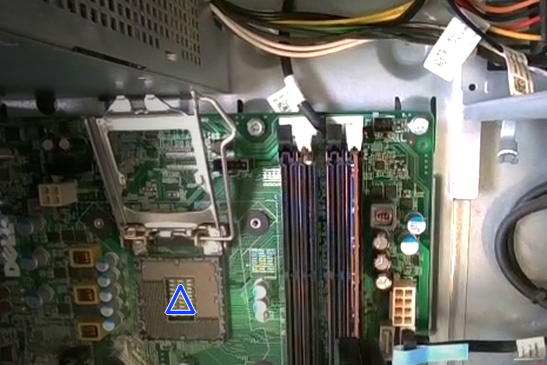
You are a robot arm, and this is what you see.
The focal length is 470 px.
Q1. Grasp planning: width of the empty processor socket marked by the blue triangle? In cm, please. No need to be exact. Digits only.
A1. 4

